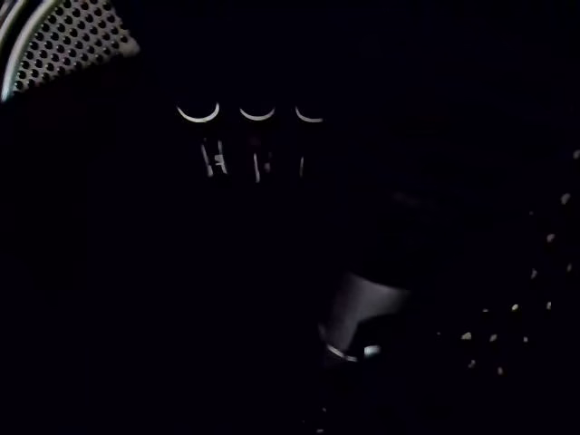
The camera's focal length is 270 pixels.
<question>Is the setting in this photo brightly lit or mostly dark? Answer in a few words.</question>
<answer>mostly dark</answer>
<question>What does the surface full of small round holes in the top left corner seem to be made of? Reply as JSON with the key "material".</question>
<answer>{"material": "metal"}</answer>
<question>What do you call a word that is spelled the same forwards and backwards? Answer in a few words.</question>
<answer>a palindrome</answer>
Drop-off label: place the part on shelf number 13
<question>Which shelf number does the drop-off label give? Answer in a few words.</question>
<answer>shelf number 13</answer>
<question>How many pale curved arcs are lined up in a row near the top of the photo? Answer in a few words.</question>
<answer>three</answer>
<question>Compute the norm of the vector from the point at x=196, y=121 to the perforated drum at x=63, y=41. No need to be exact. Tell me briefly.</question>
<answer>Roughly 424mm in a straight line.</answer>
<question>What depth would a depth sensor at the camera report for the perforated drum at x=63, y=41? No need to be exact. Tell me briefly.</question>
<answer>Depth: 353mm.</answer>
